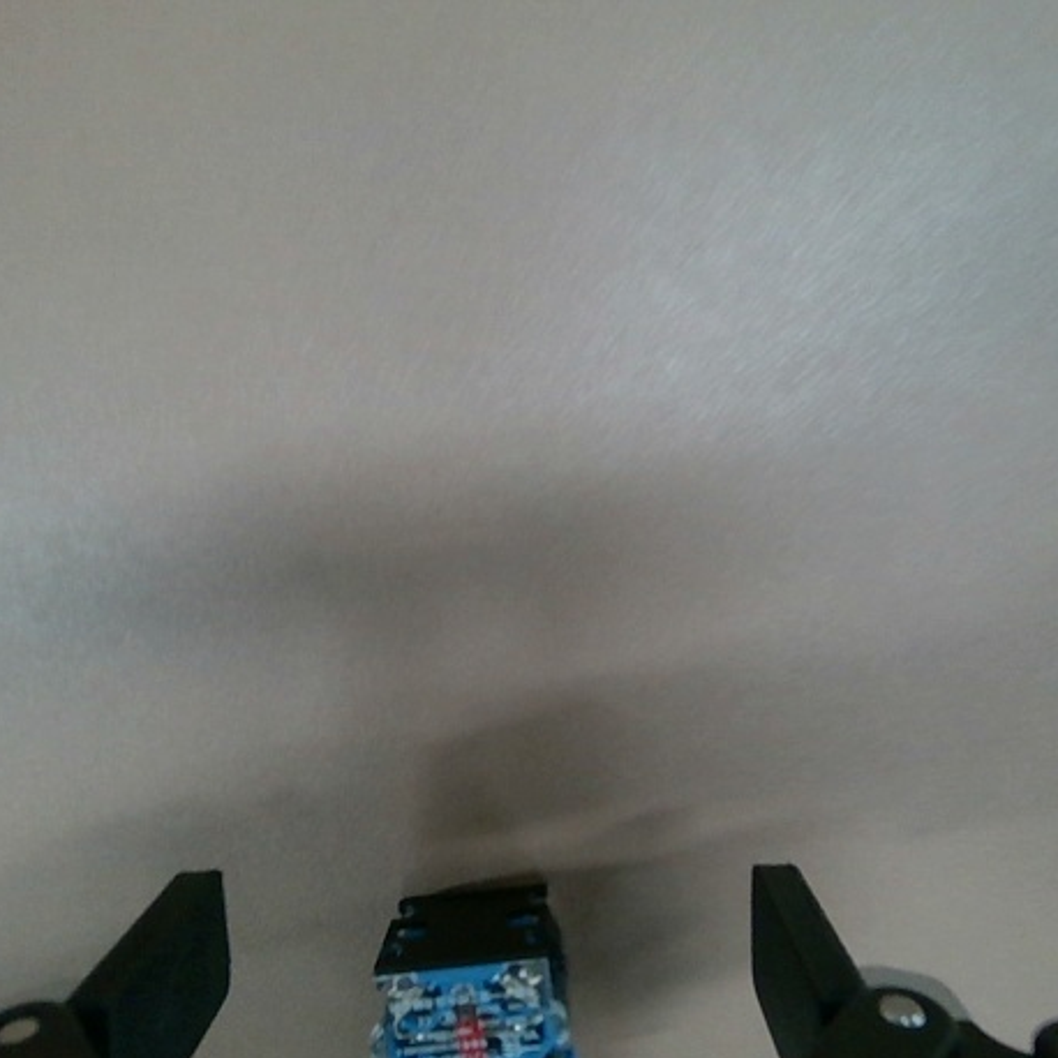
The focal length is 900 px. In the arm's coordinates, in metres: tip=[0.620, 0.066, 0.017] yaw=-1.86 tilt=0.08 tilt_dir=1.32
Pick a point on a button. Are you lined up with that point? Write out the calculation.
Button: at (477, 1008)
Where the gripper would land: (504, 830)
Offset right in the image ≈ -0.002 m
Offset up in the image ≈ -0.021 m
Image right, in the arm's axes = (cos(yaw), sin(yaw)) = (cos(-1.86), sin(-1.86)) = (-0.285, -0.958)
Image up, in the arm's axes = (-sin(yaw), cos(yaw)) = (0.958, -0.285)
Move = offset right * image right + offset up * image up = -0.002 * (-0.285, -0.958) + (-0.021) * (0.958, -0.285) = (-0.020, 0.008) m
New position = tip + move = (0.620, 0.066) + (-0.020, 0.008) = (0.600, 0.074) m
Distance to move = sqrt((-0.020)^2 + 0.008^2) = 0.022 m
Lined up (within 0.02 m)? 0.022 >= 0.02, so no
